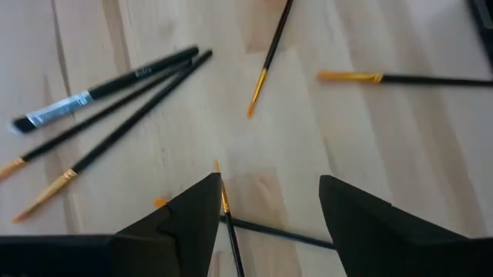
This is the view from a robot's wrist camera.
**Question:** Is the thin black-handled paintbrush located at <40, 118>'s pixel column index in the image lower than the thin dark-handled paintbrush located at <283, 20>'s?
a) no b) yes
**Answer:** b) yes

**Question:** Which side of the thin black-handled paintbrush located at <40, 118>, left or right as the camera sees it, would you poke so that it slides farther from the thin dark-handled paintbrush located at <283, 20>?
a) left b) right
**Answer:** b) right

